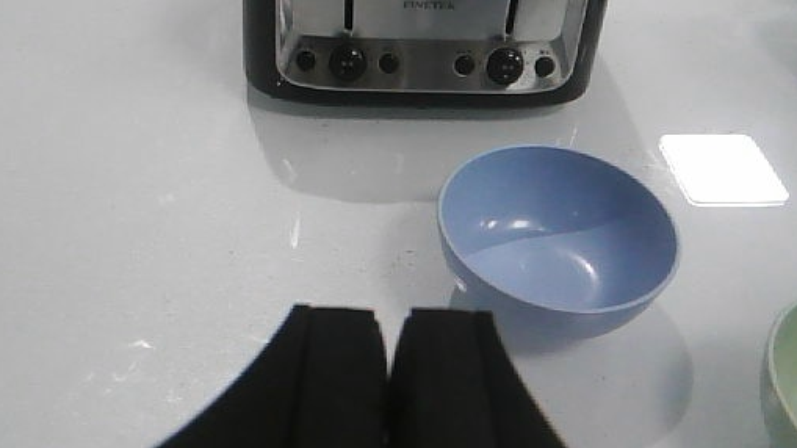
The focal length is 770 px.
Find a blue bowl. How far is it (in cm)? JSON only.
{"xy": [553, 235], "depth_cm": 48.9}
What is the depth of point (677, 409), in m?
0.411
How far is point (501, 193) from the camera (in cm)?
48.3
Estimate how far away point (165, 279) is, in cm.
45.5
